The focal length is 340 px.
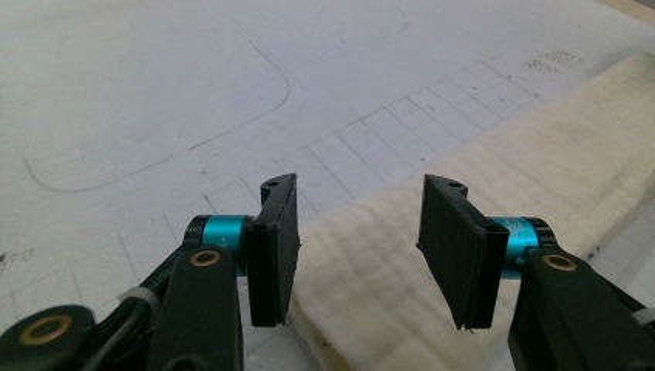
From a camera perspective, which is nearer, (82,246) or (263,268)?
(263,268)

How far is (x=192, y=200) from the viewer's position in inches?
6.20

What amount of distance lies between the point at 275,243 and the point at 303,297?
6.0 cm

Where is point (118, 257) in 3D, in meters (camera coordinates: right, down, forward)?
(-0.087, 0.030, 0.138)

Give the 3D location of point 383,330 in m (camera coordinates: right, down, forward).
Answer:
(0.020, 0.052, 0.120)

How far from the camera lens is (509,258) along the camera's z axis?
0.245ft

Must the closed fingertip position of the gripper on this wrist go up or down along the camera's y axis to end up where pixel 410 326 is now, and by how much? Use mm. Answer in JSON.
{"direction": "down", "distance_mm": 44}

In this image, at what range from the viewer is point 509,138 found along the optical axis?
18.3 cm

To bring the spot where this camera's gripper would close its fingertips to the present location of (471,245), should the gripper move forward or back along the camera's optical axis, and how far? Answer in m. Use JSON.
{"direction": "back", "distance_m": 0.042}

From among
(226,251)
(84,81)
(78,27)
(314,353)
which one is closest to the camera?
(226,251)

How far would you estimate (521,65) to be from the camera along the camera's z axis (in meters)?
0.250

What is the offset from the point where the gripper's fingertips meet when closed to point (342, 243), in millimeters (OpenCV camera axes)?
(-4, 16, 25)

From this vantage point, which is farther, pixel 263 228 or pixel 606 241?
pixel 606 241

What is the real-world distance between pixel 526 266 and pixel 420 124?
146mm

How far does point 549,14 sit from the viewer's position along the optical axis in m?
0.305

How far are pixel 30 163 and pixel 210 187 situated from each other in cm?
9.0

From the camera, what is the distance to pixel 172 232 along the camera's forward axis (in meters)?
0.147

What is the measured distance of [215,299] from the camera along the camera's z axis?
5.6 centimetres

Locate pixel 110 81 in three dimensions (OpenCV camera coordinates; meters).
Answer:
(-0.132, -0.064, 0.202)

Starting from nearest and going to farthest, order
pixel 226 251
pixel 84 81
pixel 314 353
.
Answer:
pixel 226 251 < pixel 314 353 < pixel 84 81

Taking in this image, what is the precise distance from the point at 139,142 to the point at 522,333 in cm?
18.3

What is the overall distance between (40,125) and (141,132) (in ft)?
0.172

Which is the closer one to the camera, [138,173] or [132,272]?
[132,272]

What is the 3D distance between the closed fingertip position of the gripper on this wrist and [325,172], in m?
0.063

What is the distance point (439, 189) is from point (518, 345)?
0.130 ft

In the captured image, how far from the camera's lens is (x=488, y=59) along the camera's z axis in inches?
9.94

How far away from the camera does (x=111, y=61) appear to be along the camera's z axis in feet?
0.701
